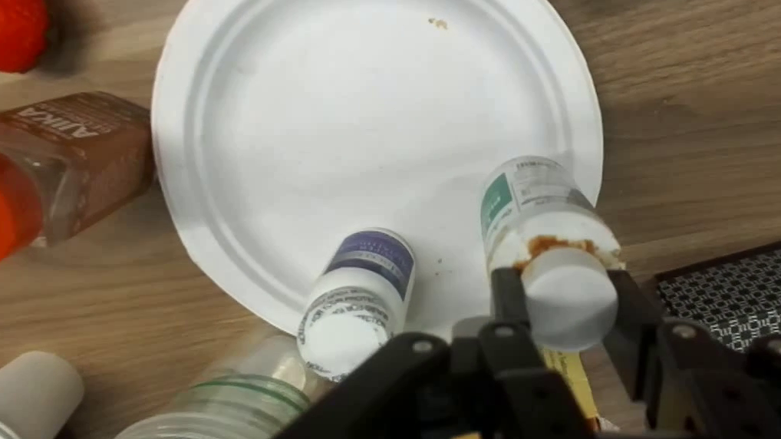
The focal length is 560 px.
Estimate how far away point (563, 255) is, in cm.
15.6
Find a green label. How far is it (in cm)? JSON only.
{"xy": [497, 199], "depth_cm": 20.2}
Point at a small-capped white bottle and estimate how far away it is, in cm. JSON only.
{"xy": [354, 318], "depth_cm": 23.3}
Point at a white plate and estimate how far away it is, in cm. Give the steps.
Pixel: (370, 72)
Edge pixels: (156, 144), (601, 144)
Span in the image = 601 - 156 = 445 px
Actual span ≈ 21.5 cm
Distance from the camera = focal length × actual span / span in the image = 560 × 21.5 / 445 = 27.1 cm
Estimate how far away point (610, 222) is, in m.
0.307
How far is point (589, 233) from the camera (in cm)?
16.6
